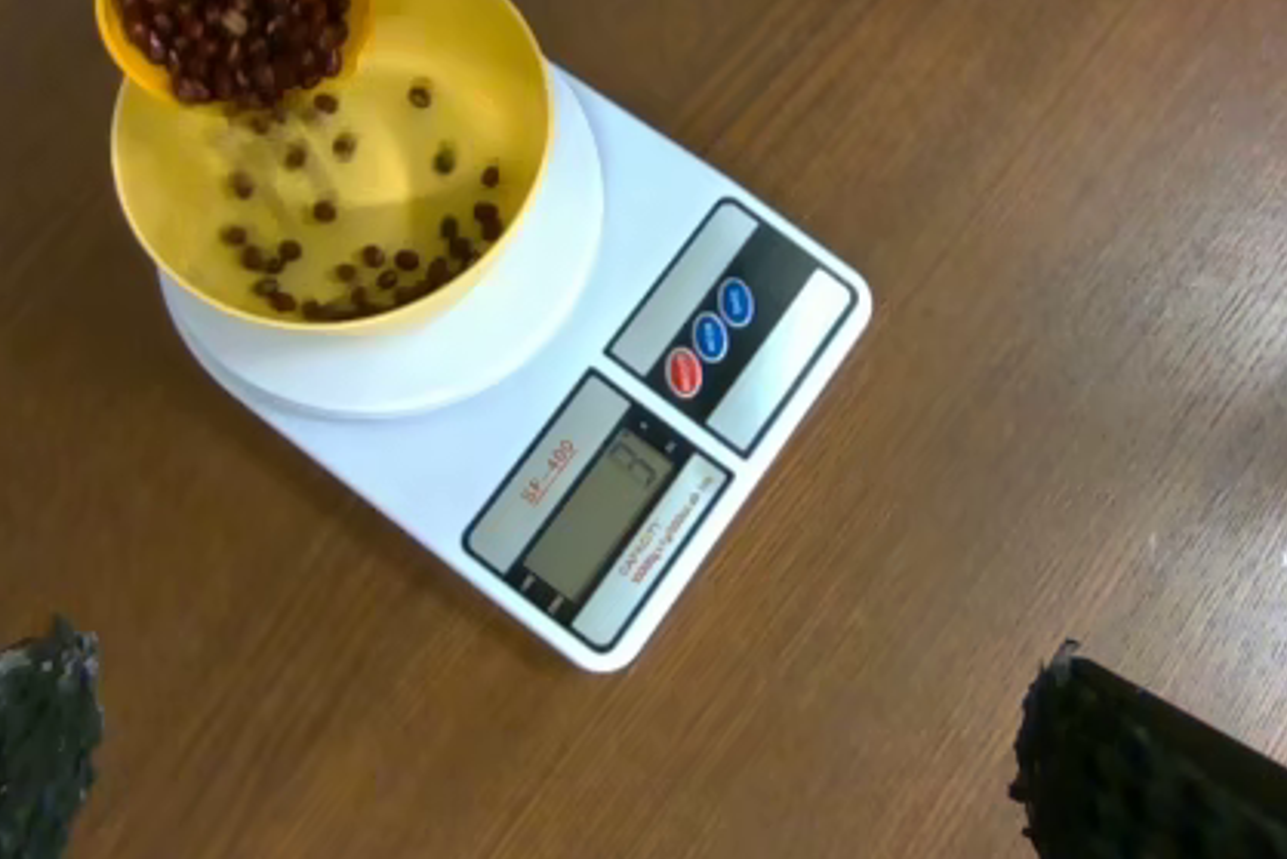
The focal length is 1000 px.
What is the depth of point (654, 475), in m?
0.309
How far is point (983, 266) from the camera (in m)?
0.346
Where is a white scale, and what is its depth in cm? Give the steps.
Position in the image: (555, 426)
Opposite edges: (372, 504), (651, 132)
Apparent span = sqrt((651 - 372)^2 + (504 - 132)^2) = 465 px
Physical span: about 15.1 cm
Depth = focal length * physical span / apparent span = 1000 * 15.1 / 465 = 32.5 cm
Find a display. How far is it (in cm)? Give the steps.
Position in the image: (623, 481)
Opposite edges: (549, 581), (648, 447)
Apparent span = sqrt((648 - 549)^2 + (581 - 447)^2) = 167 px
Physical span: about 5.0 cm
Depth = focal length * physical span / apparent span = 1000 * 5.0 / 167 = 29.9 cm
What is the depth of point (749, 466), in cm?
31.2
